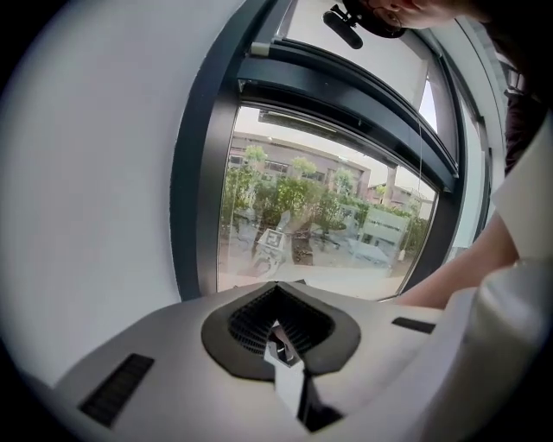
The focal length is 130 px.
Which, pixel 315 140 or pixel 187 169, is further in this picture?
pixel 315 140

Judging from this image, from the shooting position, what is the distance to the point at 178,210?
5.83 inches

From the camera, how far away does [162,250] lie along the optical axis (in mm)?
147

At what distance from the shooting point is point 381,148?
26.2cm

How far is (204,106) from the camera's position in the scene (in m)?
0.116

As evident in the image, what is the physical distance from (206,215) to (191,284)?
0.400ft

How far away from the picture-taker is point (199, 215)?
161mm

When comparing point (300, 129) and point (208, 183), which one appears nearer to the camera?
point (208, 183)

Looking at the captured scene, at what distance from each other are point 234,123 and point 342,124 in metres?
0.231

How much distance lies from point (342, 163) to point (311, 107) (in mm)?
166

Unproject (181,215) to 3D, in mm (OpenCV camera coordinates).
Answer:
(-125, -6, 151)

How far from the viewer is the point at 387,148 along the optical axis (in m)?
0.256

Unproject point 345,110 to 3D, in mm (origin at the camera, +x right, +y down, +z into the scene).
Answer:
(127, -202, 183)

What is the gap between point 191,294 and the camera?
0.629 ft

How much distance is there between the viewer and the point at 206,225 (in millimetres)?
195

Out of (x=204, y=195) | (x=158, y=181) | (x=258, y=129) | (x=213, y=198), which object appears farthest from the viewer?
(x=258, y=129)

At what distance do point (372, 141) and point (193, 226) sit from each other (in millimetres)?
414

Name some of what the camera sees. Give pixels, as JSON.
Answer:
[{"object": "glass", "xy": [328, 217]}]
